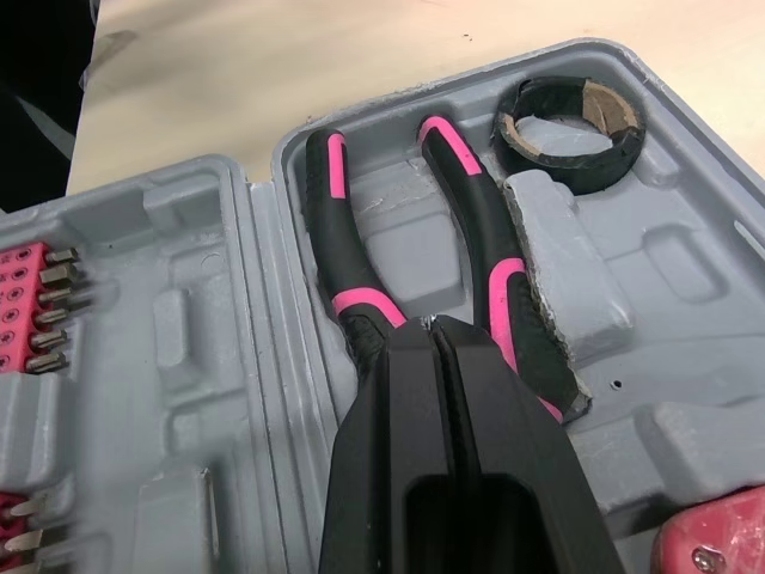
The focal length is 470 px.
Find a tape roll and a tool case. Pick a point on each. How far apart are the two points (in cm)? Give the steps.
Tape roll: pixel (554, 96), depth: about 15.3 cm
Tool case: pixel (173, 451), depth: about 11.5 cm
Difference across the image: about 14.8 cm
Depth difference = 15.3 - 11.5 = 3.8 cm
Straight-line distance = sqrt(difference across the image^2 + depth difference^2) = sqrt(14.8^2 + 3.8^2) = 15.3 cm
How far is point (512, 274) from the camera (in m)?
0.116
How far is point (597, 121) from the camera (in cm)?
15.2
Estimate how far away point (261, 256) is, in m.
0.133
